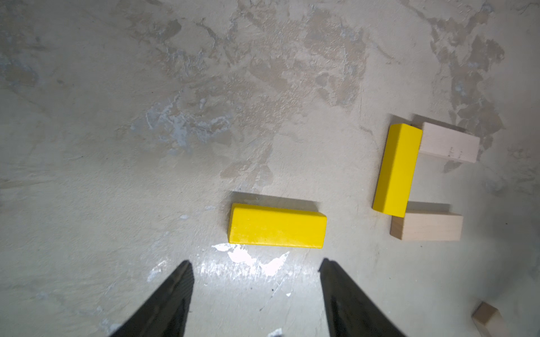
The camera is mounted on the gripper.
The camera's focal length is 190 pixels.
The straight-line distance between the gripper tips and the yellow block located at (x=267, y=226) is 73 mm.
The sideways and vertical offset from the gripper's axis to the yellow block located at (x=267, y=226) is 3 mm right and 34 mm down.
